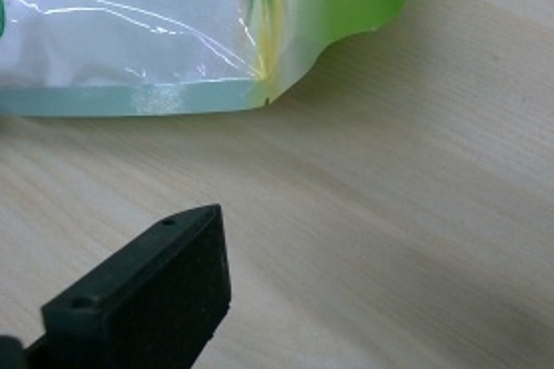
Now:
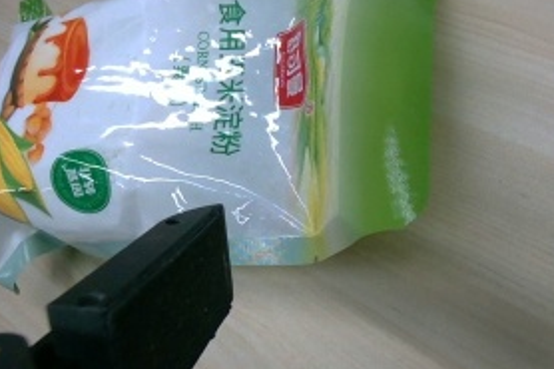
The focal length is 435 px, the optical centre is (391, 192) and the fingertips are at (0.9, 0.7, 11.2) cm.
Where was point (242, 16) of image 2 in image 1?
out of view
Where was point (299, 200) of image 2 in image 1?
[249, 39]
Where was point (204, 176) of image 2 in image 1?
[129, 7]
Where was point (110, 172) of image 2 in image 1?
out of view
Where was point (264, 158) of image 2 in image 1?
out of view
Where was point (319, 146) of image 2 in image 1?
out of view
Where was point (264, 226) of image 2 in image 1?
[204, 67]
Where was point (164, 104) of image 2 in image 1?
out of view
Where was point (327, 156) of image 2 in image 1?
out of view
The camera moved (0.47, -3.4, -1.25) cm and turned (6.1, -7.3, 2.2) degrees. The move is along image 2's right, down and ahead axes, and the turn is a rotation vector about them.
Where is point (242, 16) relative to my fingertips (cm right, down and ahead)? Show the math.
Match in image 1: out of view, so can't triangulate
Depth ≈ 18.4 cm
Right of the camera = (x − centre x) × depth / focal length = (242 − 391) × 18.4 / 435 = -6.3 cm
Down from the camera = (y − centre y) × depth / focal length = (16 − 192) × 18.4 / 435 = -7.4 cm
From the fingertips = (right, down, depth) − fingertips = (-6.3, -7.4, 18.4) − (0.9, 0.7, 11.2) = (-7.2, -8.1, 7.2) cm
Is that point where the fingertips would close? no
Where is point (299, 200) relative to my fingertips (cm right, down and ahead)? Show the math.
Match in image 1: (249, 39)
Lens distortion: small
With the camera's turn undone = (249, 39) rotated by (-6.1, 7.3, -2.2) degrees = (307, 98)
Parallax in y = 98 − 200 = -102 px
Pixels from centre = 98 − 192 = -94 px
Depth = (focal length × move down − pixels from centre × move ahead) / parallax = (435 × (-3.4) − (-94) × (-1.25)) / (-102) = (-1479 − 117.5) / (-102) = -1596.5 / (-102) = 15.7 cm
Right of the camera = (x − centre x) × depth / focal length = (299 − 391) × 15.7 / 435 = -3.3 cm
Down from the camera = (y − centre y) × depth / focal length = (200 − 192) × 15.7 / 435 = 0.3 cm
From the fingertips = (right, down, depth) − fingertips = (-3.3, 0.3, 15.7) − (0.9, 0.7, 11.2) = (-4.2, -0.4, 4.5) cm
Is that point where the fingertips would close? no
